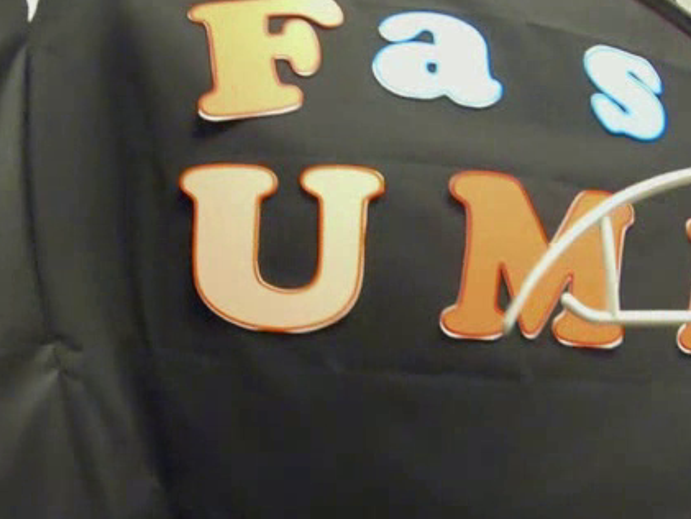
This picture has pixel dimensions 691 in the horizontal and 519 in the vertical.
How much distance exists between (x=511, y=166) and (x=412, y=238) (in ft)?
0.790

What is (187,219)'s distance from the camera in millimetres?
896

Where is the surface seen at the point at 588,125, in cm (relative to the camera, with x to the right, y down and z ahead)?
(47.5, -31.1, 91.4)

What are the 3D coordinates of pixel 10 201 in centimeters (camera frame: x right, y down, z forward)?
(-55.3, -14.1, 76.2)

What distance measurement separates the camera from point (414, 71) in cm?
91.4

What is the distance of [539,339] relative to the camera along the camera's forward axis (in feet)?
2.945

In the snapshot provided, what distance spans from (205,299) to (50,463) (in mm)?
430

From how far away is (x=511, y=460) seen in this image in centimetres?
88.9

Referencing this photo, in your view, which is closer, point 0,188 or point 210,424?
point 0,188

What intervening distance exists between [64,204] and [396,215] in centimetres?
58.1

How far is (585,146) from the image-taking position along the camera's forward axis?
91.0 cm

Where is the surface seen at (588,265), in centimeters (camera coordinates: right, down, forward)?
(44.3, -1.0, 88.7)

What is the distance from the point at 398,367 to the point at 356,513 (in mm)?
328

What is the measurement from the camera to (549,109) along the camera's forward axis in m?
0.914

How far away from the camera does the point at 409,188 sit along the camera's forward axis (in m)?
0.894

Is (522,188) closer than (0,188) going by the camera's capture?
No

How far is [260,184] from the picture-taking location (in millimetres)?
880

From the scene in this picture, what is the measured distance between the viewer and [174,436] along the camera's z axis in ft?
2.941

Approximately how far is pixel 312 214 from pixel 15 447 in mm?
660

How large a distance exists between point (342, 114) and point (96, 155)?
45.2 cm
